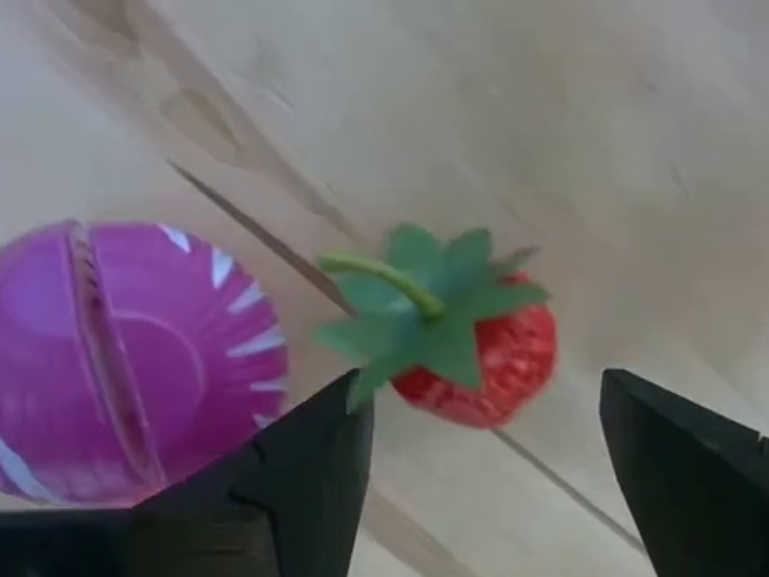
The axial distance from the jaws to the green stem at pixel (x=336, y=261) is 1.5 centimetres.
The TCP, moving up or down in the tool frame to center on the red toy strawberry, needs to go 1.3 centimetres up.
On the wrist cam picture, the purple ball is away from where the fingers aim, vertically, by 2.1 centimetres up.
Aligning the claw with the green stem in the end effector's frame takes 3.5 centimetres to the left and 2.3 centimetres up.
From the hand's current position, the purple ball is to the left.
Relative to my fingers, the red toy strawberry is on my left.
